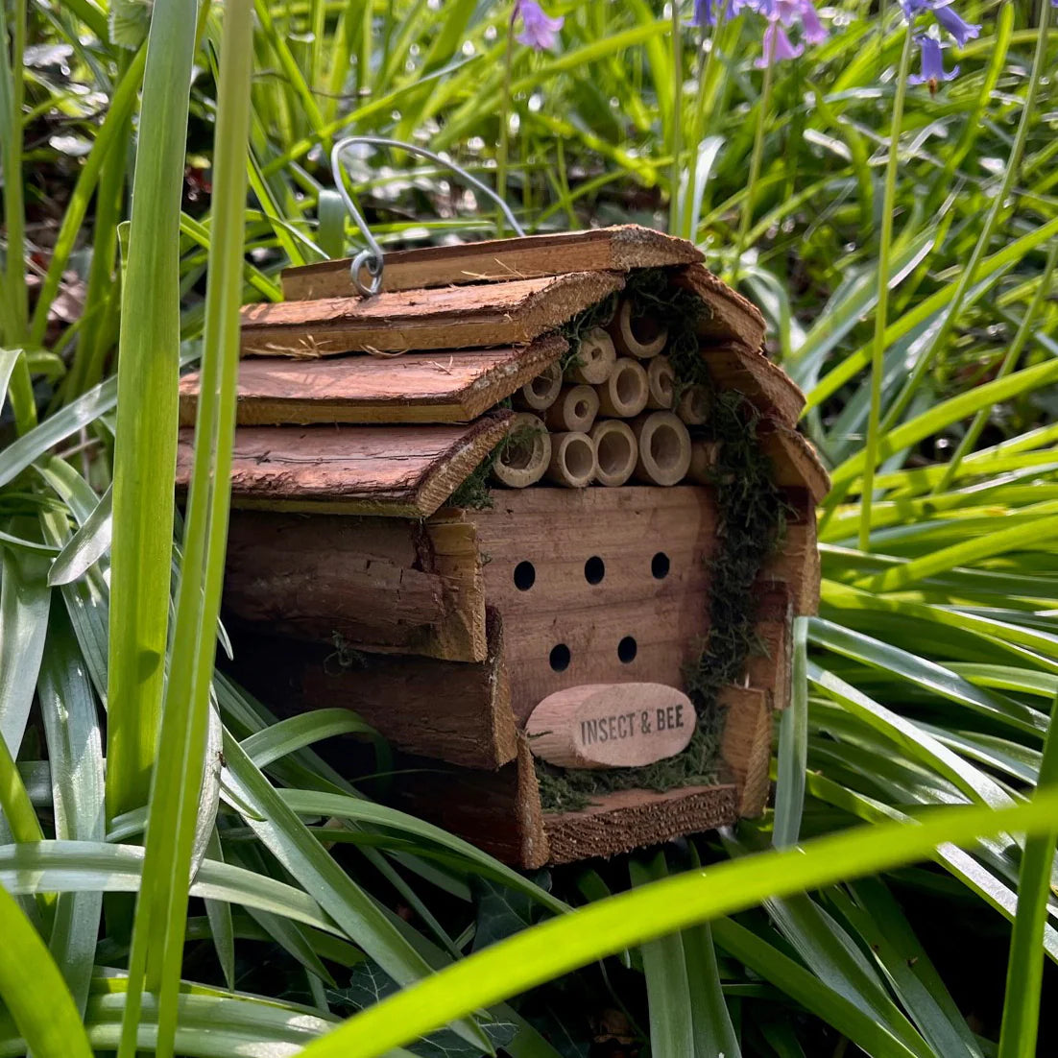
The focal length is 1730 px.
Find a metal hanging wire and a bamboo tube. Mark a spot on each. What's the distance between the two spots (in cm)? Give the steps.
Metal hanging wire: pixel (373, 250), depth ≈ 45.3 cm
Bamboo tube: pixel (661, 448), depth ≈ 46.5 cm
Offset in the image plane ≈ 9.2 cm
Depth offset = 46.5 - 45.3 = 1.2 cm
Straight-line distance = sqrt(offset in the image plane^2 + depth offset^2) = sqrt(9.2^2 + 1.2^2) = 9.3 cm
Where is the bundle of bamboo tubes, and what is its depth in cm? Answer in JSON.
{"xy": [610, 415], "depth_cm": 45.1}
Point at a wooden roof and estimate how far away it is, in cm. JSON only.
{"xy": [454, 369], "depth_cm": 39.9}
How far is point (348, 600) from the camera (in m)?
0.415
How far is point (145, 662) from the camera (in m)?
0.357
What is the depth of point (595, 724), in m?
0.427
